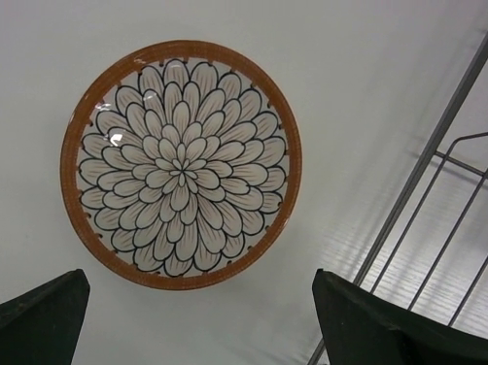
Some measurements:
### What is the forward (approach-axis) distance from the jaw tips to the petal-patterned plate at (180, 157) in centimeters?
~18.7 centimetres

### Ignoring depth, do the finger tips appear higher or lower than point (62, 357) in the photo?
higher

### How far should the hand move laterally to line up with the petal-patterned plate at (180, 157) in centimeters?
left by 2.3 centimetres

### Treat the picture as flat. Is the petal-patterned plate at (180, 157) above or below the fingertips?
above

